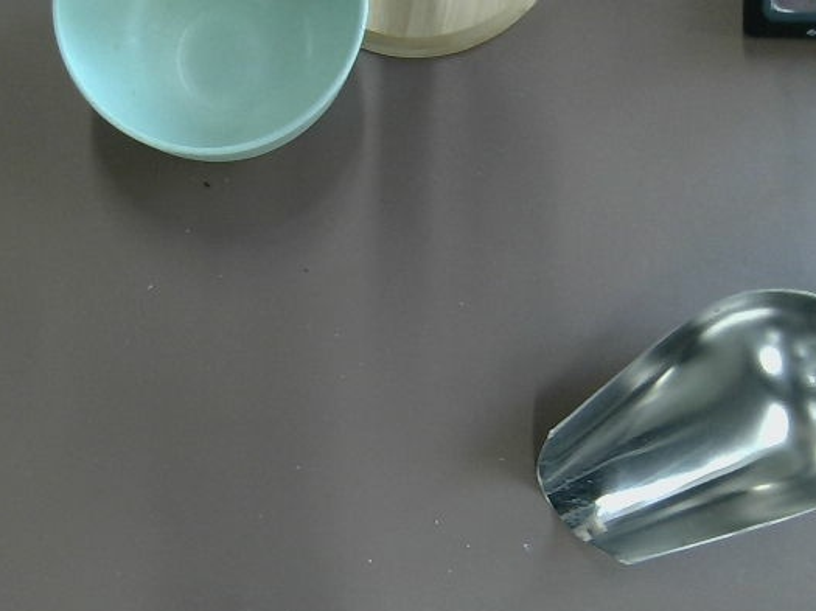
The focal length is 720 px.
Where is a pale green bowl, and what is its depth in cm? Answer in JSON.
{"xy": [201, 78], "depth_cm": 35.2}
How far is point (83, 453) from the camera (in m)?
0.36
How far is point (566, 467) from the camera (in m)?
0.33
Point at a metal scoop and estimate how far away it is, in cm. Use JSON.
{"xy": [701, 446], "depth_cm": 32.1}
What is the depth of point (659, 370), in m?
0.32
